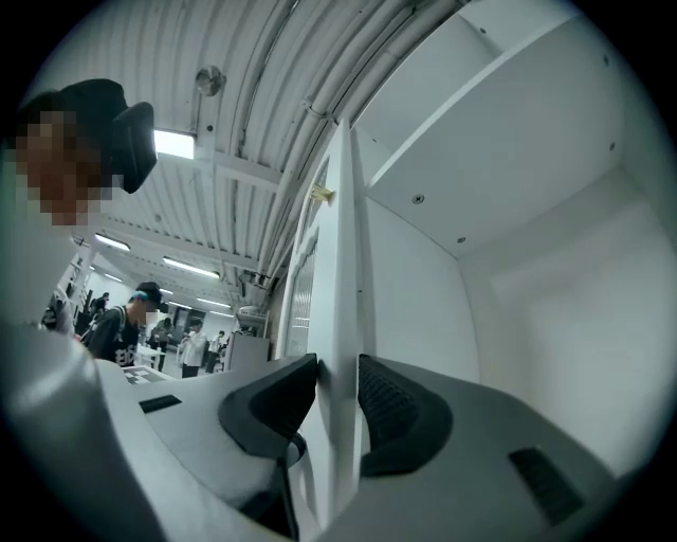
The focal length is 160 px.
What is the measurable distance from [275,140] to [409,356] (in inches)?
67.18

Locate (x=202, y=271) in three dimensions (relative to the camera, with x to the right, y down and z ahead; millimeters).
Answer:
(-2610, -65, 2516)

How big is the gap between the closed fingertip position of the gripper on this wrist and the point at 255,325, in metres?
3.11

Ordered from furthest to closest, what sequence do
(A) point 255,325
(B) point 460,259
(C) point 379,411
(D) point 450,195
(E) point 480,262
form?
(A) point 255,325 > (B) point 460,259 > (E) point 480,262 > (D) point 450,195 > (C) point 379,411

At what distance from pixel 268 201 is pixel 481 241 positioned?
2.01 m

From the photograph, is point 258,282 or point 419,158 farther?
point 258,282

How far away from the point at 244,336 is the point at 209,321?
372.5 cm

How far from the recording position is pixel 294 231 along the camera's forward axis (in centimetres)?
162.6

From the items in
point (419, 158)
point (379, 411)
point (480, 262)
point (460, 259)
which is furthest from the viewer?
point (460, 259)

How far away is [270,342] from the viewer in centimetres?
227.0

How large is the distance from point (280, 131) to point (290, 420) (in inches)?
66.22

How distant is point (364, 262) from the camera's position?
0.14 meters

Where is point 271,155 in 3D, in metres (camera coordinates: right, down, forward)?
(-0.634, -1.119, 1.225)

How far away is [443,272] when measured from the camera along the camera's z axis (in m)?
0.21

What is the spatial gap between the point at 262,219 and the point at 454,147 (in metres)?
2.27

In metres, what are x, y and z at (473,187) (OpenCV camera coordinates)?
(0.163, -0.106, 0.147)

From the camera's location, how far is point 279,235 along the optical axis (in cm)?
179.2

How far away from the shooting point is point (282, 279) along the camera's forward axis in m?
2.66

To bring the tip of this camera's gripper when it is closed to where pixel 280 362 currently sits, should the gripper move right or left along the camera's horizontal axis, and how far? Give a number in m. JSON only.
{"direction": "left", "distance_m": 0.027}

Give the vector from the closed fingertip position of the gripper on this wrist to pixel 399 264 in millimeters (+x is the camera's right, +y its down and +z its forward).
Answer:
(68, -64, 51)

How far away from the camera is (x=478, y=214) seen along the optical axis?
0.18 metres

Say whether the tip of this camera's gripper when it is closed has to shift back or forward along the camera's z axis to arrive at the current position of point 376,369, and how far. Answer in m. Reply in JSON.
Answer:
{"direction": "back", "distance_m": 0.025}

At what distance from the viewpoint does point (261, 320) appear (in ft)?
8.77

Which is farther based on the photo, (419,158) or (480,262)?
(480,262)

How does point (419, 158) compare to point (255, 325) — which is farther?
point (255, 325)

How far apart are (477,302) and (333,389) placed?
287 mm

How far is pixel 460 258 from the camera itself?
0.898 feet
